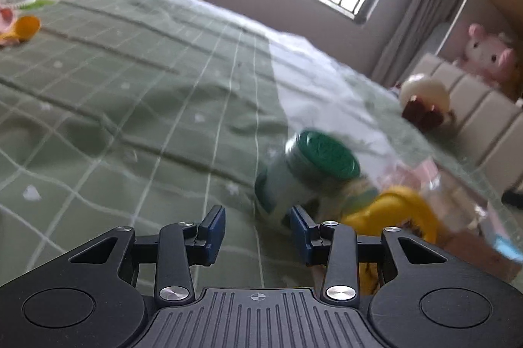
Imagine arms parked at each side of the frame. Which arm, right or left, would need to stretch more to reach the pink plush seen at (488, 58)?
left
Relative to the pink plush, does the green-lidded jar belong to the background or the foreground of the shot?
the foreground
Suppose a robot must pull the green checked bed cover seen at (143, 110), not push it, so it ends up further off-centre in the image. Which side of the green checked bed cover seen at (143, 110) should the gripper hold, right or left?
left
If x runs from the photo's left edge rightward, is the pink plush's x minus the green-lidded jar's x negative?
no
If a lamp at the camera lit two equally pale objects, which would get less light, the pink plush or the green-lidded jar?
the pink plush
